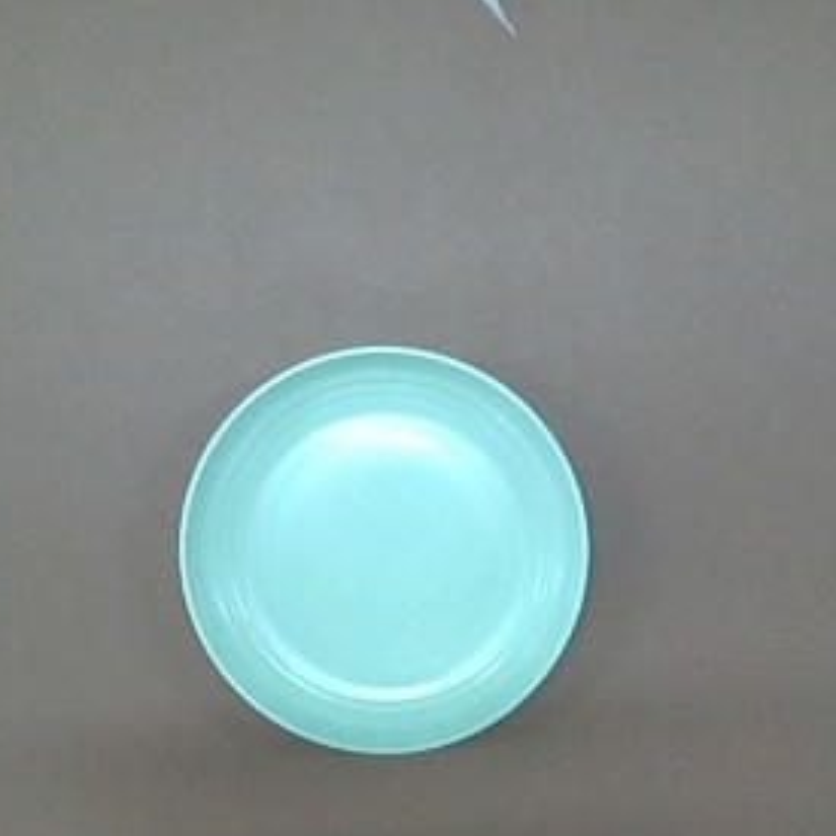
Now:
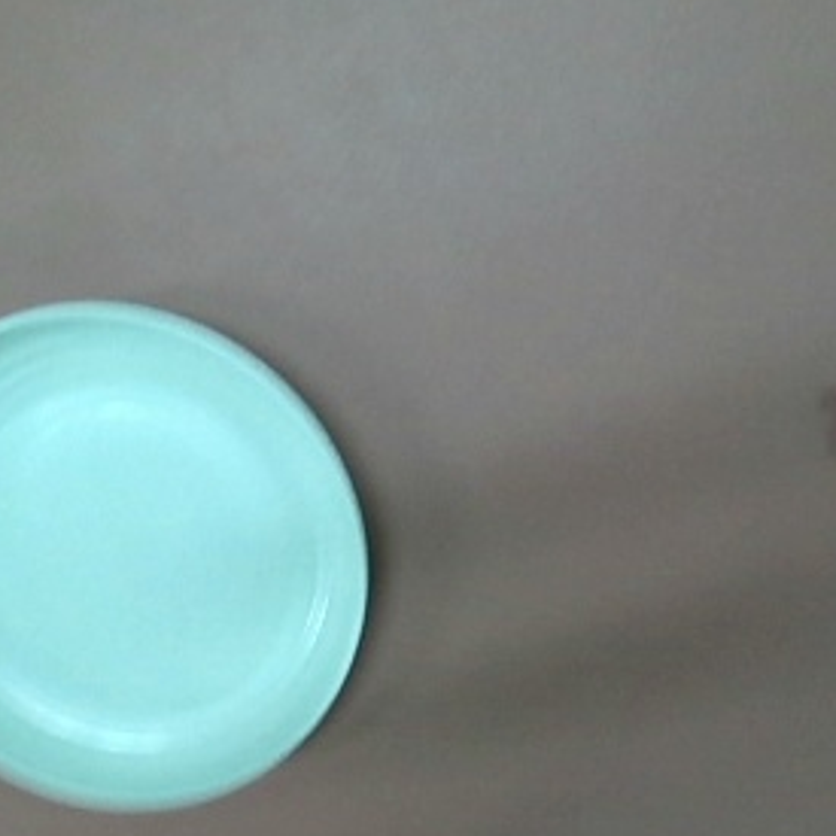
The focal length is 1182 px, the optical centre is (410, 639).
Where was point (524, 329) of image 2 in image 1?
[731, 458]
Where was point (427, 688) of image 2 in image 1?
[585, 711]
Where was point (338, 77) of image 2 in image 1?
[649, 247]
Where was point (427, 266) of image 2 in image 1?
[674, 394]
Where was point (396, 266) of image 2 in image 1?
[652, 388]
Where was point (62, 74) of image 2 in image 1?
[451, 189]
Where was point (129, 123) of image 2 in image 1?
[489, 236]
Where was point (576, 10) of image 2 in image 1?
[824, 249]
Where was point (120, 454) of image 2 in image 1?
[407, 471]
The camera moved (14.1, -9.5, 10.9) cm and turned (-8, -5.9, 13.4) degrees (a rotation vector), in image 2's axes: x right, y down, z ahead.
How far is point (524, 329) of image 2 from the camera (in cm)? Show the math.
Same point in image 1: (731, 458)
Lens distortion: small
Without the rotation = (731, 458) rotated by (8, 5.9, -13.4) degrees = (805, 186)
Disparity in x = 805 - 524 = 281 px
Pixels from centre = 805 - 410 = 395 px
Depth = (focal length * move right - pixels from centre * move ahead) / disparity = (1182 * 14.1 - 395 * 10.9) / 281 = (16666.2 - 4305.5) / 281 = 12360.7 / 281 = 44.0 cm
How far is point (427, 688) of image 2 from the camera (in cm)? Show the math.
Same point in image 1: (585, 711)
Lens distortion: small
Without the rotation = (585, 711) rotated by (8, 5.9, -13.4) degrees = (705, 489)
Disparity in x = 705 - 427 = 278 px
Pixels from centre = 705 - 410 = 295 px
Depth = (focal length * move right - pixels from centre * move ahead) / disparity = (1182 * 14.1 - 295 * 10.9) / 278 = (16666.2 - 3215.5) / 278 = 13450.7 / 278 = 48.4 cm
